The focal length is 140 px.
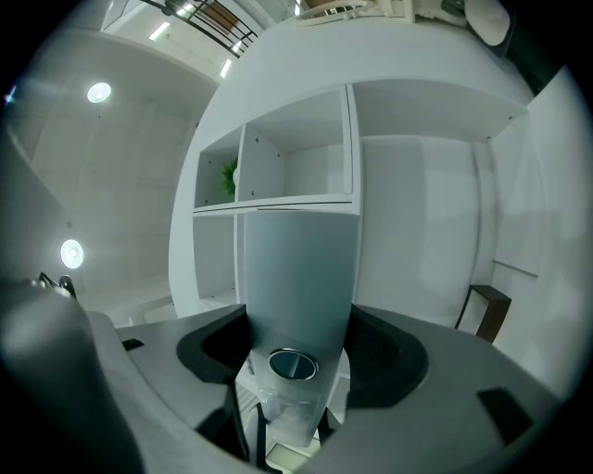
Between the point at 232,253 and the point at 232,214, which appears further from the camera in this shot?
the point at 232,253

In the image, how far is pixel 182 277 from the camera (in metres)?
1.239

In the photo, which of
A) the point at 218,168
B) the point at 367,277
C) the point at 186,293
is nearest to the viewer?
the point at 367,277

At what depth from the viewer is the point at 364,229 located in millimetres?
448

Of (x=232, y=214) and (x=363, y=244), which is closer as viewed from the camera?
(x=232, y=214)

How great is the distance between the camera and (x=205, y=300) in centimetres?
54.1

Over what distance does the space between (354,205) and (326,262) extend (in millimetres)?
201

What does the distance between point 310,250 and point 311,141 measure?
0.531 metres

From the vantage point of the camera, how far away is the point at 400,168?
0.378 meters

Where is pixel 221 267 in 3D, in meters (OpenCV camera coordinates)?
(-0.377, 0.153, 0.645)

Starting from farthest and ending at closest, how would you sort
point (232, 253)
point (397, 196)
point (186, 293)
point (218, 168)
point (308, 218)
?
1. point (186, 293)
2. point (232, 253)
3. point (218, 168)
4. point (397, 196)
5. point (308, 218)

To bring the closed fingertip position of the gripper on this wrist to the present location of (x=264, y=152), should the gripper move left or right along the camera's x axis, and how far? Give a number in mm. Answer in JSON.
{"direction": "left", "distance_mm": 107}

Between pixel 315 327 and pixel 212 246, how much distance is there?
26.43 inches

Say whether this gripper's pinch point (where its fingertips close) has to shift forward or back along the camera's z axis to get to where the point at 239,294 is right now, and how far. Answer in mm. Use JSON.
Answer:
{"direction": "forward", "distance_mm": 293}

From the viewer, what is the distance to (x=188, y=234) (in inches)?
42.46

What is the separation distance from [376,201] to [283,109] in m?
0.396

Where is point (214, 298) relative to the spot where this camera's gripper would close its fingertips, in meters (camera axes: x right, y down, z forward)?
(-0.381, 0.238, 0.463)

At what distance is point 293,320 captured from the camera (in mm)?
68

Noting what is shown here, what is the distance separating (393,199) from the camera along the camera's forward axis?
0.400 m

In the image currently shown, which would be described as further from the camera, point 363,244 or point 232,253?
point 232,253

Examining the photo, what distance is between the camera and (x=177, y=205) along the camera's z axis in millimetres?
1239

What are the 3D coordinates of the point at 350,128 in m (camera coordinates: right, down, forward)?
(0.105, -0.213, 0.224)

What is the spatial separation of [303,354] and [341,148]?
576mm

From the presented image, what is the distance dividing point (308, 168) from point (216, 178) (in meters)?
0.418

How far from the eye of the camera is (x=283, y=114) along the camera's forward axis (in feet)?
1.045

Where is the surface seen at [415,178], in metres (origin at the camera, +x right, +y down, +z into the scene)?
(0.387, -0.191, 0.358)

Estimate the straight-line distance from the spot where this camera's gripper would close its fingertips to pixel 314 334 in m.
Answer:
0.042
